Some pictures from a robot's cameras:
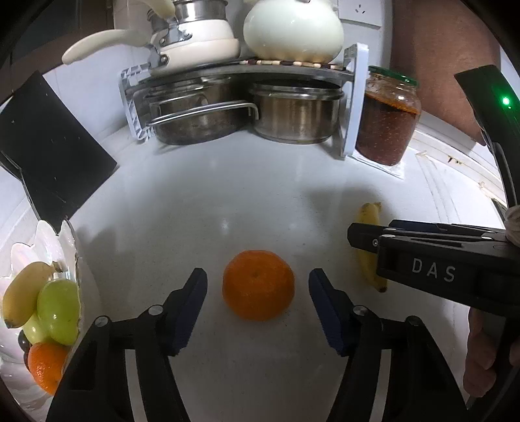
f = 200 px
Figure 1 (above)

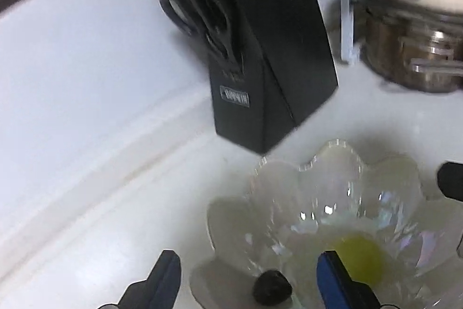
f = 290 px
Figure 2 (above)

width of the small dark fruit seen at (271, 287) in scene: 1.1 in
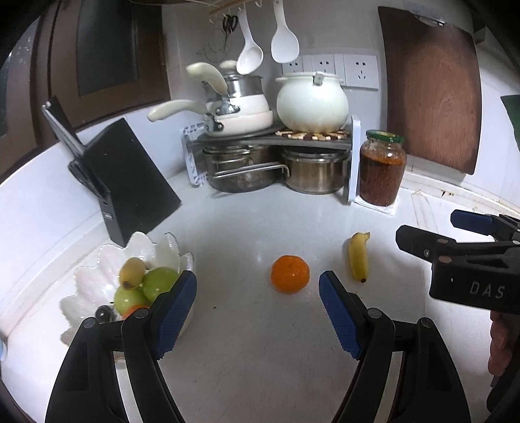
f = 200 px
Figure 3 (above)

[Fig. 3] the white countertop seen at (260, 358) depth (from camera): 6.5 in
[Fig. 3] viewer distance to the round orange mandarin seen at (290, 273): 8.4 in
